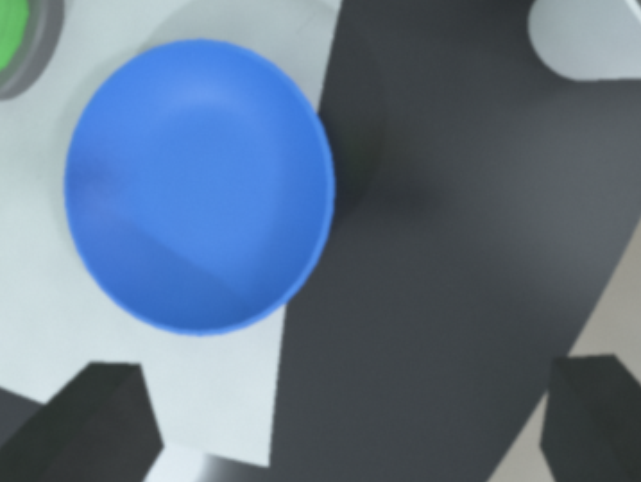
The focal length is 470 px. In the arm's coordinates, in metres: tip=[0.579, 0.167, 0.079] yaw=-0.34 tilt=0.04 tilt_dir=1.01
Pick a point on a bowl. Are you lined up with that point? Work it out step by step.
Bowl: pixel (199, 187)
Spot straight below the gripper: (368, 241)
Gap right in the image ~ -0.086 m
Gap up in the image ~ 0.032 m
Image right, in the arm's axes = (cos(yaw), sin(yaw)) = (cos(-0.34), sin(-0.34)) = (0.943, -0.333)
Image up, in the arm's axes = (-sin(yaw), cos(yaw)) = (0.333, 0.943)
Move = gap right * image right + gap up * image up = -0.086 * (0.943, -0.333) + 0.032 * (0.333, 0.943) = (-0.070, 0.059) m
Goal = tip + move = (0.579, 0.167) + (-0.070, 0.059) = (0.509, 0.226) m
Distance to move = sqrt((-0.070)**2 + 0.059**2) = 0.092 m
Lined up (within 0.02 m)? 0.092 >= 0.02, so no
